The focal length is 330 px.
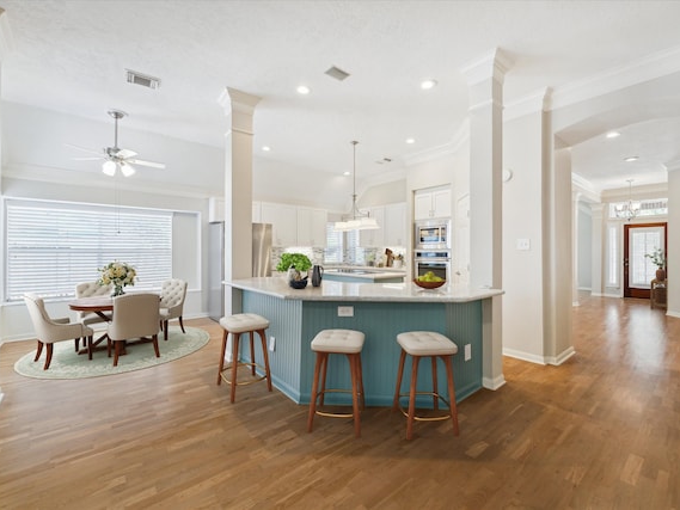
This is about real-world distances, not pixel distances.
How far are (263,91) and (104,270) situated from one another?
315cm

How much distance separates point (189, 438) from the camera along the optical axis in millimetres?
2328

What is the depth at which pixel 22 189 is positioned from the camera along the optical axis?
16.2 ft

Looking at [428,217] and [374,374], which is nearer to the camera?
[374,374]

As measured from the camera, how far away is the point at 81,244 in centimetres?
561

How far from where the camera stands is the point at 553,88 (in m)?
3.51

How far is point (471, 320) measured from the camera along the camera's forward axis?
2956 millimetres

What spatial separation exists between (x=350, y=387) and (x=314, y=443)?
67 cm

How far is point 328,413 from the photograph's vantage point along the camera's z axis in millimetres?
2589

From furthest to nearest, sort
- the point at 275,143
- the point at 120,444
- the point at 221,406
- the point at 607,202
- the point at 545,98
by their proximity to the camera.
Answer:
the point at 607,202 > the point at 275,143 > the point at 545,98 > the point at 221,406 > the point at 120,444

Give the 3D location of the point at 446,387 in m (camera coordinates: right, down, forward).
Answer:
(0.90, 1.12, 2.76)

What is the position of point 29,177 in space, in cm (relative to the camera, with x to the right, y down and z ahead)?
(-448, -112, 496)

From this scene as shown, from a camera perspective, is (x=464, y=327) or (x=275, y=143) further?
(x=275, y=143)

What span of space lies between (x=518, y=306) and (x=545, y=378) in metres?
0.85

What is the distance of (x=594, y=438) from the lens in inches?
87.1

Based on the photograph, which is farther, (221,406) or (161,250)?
(161,250)

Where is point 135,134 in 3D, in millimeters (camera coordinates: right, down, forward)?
(-2992, -1773, 4979)

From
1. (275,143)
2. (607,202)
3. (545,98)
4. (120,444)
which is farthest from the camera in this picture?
(607,202)

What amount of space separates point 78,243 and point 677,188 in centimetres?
1081

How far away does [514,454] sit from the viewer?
6.76 feet

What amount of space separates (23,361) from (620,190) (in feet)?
41.1

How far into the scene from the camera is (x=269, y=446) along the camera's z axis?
2221mm

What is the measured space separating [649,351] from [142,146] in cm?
766
